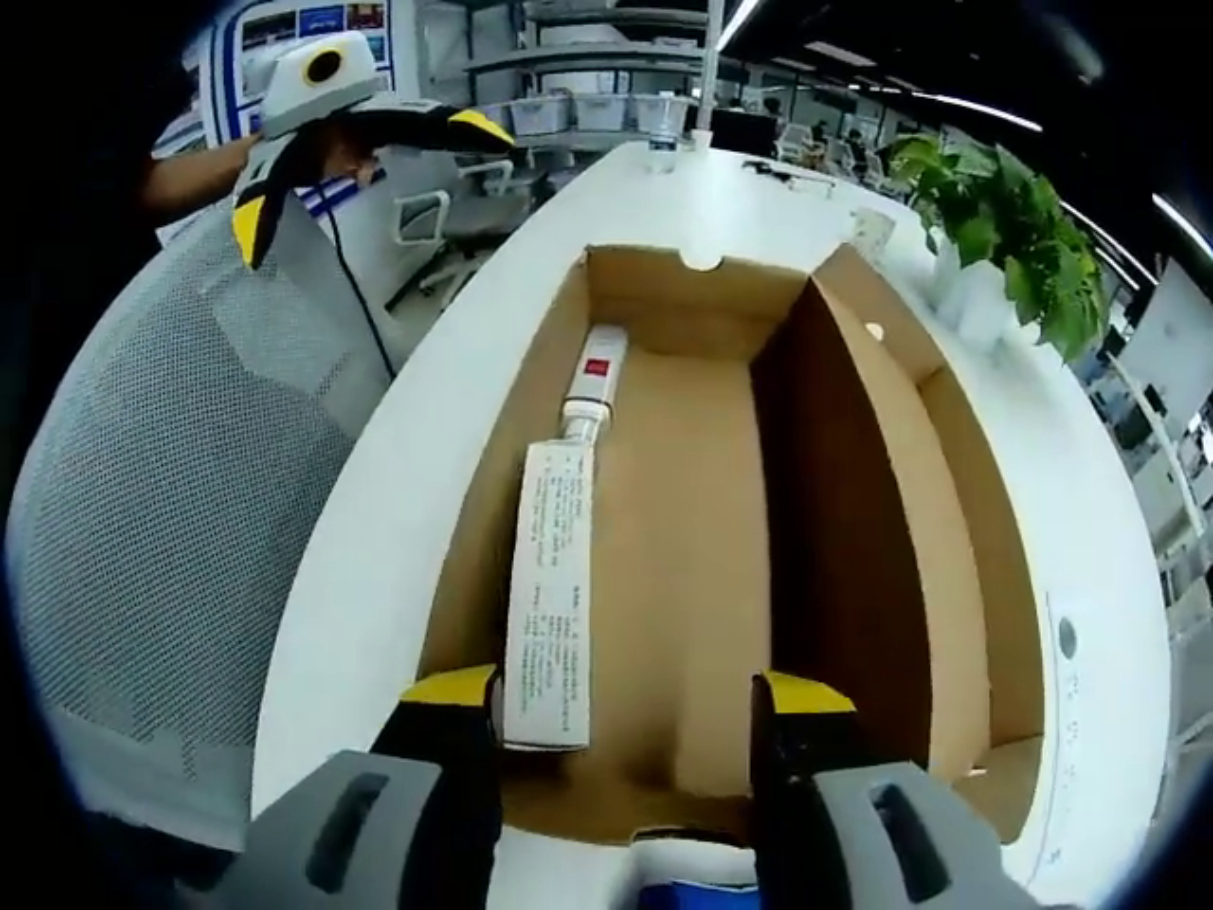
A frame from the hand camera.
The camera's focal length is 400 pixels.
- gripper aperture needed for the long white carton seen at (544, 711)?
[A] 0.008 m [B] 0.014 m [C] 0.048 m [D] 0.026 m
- [D] 0.026 m
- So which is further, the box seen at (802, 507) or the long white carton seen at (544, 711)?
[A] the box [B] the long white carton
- [A] the box
